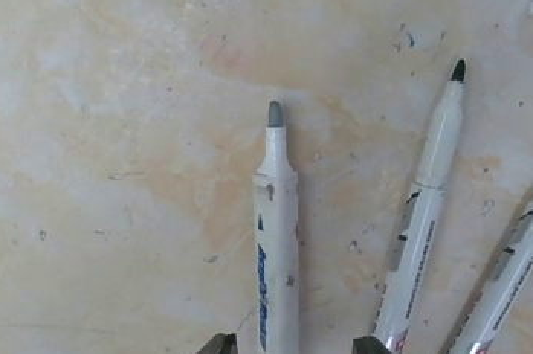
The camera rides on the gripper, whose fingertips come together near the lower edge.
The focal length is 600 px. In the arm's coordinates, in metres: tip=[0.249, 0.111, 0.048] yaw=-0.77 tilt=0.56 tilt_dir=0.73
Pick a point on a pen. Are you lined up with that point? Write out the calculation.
Pen: at (426, 199)
Where the gripper would land: (294, 294)
Gap right in the picture ≈ 0.037 m
Gap up in the picture ≈ 0.029 m
Picture right, in the arm's axes = (cos(yaw), sin(yaw)) = (cos(-0.77), sin(-0.77)) = (0.718, -0.696)
Picture up, in the arm's axes = (-sin(yaw), cos(yaw)) = (0.696, 0.718)
Move = gap right × picture right + gap up × picture up = 0.037 × (0.718, -0.696) + 0.029 × (0.696, 0.718) = (0.047, -0.005) m
New position = tip + move = (0.249, 0.111) + (0.047, -0.005) = (0.296, 0.106) m
Length of the move = √(0.047² + (-0.005)²) = 0.047 m
Lined up (within 0.02 m)? 0.047 ≥ 0.02, so no
